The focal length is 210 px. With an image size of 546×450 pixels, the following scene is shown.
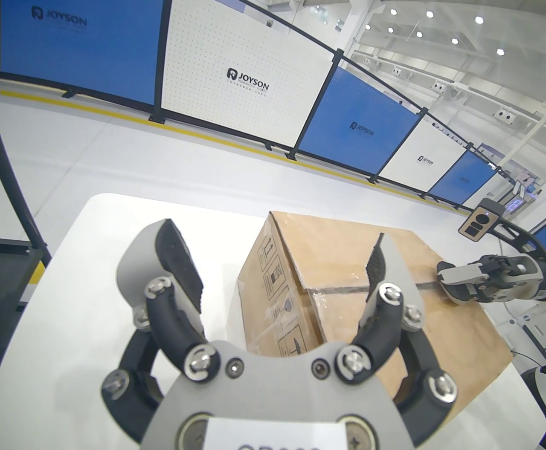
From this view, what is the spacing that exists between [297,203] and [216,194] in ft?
2.40

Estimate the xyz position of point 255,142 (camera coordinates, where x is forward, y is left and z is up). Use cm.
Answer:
(241.3, 26.8, 97.9)

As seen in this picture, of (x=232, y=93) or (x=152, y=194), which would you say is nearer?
(x=152, y=194)

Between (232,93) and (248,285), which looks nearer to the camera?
(248,285)

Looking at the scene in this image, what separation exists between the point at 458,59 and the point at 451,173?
3.76 metres

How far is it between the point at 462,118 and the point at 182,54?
6.22 meters

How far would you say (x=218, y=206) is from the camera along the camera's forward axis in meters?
1.43

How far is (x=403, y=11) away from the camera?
4299 millimetres

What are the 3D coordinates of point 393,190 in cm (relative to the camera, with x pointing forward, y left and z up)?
(327.5, -187.3, 56.4)

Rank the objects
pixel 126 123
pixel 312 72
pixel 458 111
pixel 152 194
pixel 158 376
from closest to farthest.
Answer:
pixel 158 376
pixel 152 194
pixel 126 123
pixel 312 72
pixel 458 111

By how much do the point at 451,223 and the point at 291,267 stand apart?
4.33m

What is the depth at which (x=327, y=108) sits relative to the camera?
2.23 meters

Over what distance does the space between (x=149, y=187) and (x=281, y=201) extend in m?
1.01

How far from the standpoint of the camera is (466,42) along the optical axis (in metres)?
4.18

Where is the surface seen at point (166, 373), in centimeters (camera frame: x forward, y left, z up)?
(23.3, 13.3, -17.7)

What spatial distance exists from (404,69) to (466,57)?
1475 mm

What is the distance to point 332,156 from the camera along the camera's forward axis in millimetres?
2706

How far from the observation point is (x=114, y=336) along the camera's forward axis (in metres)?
0.23

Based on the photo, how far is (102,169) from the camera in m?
1.23

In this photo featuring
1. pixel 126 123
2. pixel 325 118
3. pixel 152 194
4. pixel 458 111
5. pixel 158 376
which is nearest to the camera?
pixel 158 376

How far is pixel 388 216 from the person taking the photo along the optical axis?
2483 mm

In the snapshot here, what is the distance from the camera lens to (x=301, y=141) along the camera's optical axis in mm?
2452

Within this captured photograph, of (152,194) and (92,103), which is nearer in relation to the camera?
(152,194)
